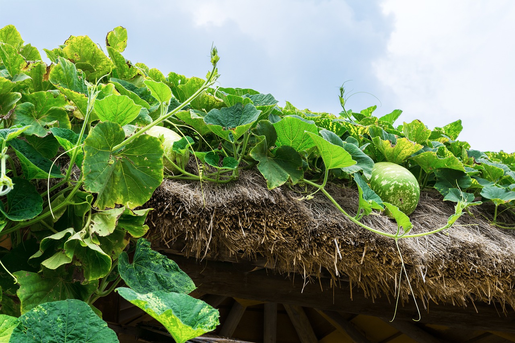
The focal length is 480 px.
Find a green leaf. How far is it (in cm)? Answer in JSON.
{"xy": [63, 325], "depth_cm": 98.0}
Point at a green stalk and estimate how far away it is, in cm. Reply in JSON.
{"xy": [169, 114], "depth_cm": 119.5}
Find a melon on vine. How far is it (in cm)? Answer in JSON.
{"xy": [395, 186], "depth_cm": 189.8}
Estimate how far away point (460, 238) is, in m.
1.90
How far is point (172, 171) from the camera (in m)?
1.64
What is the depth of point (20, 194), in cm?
119.7
